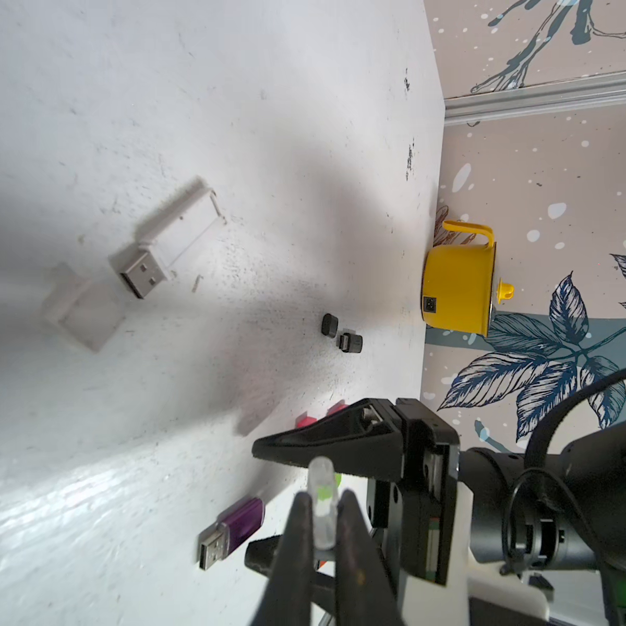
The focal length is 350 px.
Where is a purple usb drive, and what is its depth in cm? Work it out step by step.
Position in the image: (232, 531)
Edge pixels: (200, 559), (263, 503)
Size in the image = √((263 - 200)² + (559 - 503)²) = 84 px
Physical size ≈ 4.5 cm
Distance from the camera = focal length × physical size / size in the image = 350 × 4.5 / 84 = 18.8 cm
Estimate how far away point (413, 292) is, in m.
0.619
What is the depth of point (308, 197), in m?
0.247
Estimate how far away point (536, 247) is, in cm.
72.7
